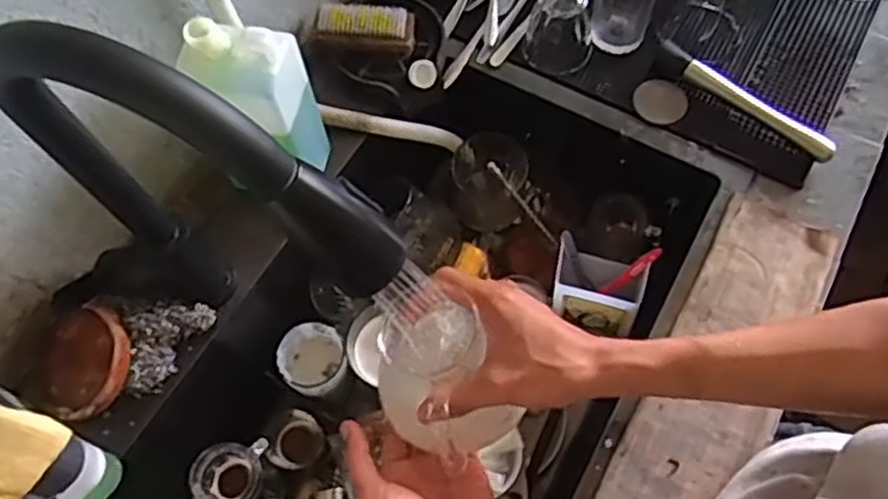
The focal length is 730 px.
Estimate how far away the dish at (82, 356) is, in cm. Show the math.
Opposite edges: (82, 305), (82, 422)
Physical span: about 10.2 cm
Apparent span = 422 - 305 = 117 px
Distance = focal length * physical span / apparent span = 730 * 10.2 / 117 = 63.6 cm
